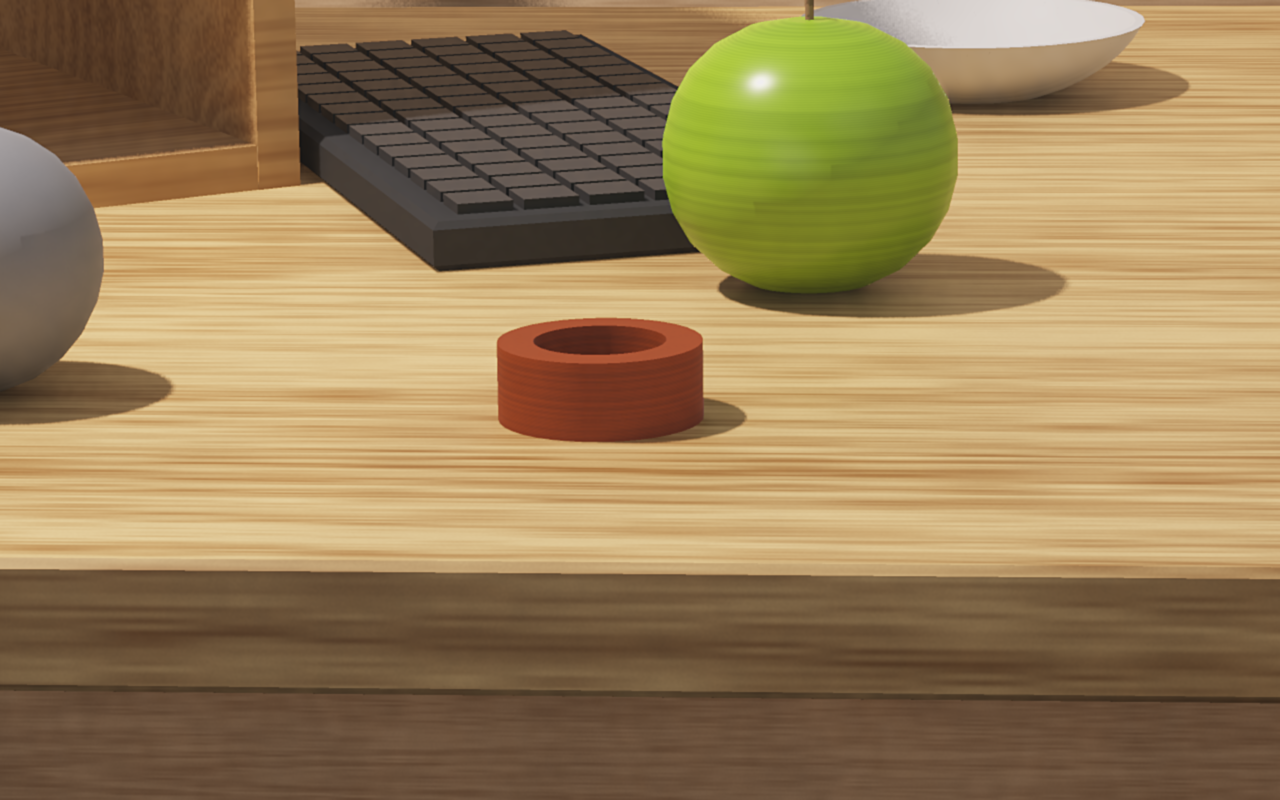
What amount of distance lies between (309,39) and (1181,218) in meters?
0.44

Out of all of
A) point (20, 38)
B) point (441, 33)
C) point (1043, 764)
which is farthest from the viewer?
point (1043, 764)

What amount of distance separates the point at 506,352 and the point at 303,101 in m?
0.38

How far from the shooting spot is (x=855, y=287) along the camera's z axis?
4.135 ft

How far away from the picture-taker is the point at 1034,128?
4.936 ft

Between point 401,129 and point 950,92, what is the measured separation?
8.16 inches

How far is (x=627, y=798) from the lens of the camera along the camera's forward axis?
1981 millimetres

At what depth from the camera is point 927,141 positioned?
1241 millimetres

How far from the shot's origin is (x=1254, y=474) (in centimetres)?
107.5

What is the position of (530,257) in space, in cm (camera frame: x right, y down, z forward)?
(-3.0, -3.9, 130.8)

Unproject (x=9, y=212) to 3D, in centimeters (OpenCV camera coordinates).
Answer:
(-15.1, -4.5, 113.5)

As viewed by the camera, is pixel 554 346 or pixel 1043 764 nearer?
pixel 554 346

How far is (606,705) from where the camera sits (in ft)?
6.47

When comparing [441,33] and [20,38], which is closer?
[20,38]

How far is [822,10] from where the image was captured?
1.59 m

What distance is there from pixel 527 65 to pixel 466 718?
20.01 inches

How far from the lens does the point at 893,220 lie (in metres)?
1.24

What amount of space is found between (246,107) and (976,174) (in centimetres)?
22.1

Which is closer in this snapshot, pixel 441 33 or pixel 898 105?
pixel 898 105

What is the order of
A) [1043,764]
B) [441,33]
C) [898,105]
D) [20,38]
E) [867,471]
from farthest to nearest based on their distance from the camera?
1. [1043,764]
2. [441,33]
3. [20,38]
4. [898,105]
5. [867,471]

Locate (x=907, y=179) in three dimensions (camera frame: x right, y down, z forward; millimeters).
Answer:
(70, -58, 1237)

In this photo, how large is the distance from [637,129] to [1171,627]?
452mm

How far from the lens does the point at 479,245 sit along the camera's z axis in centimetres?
130.3
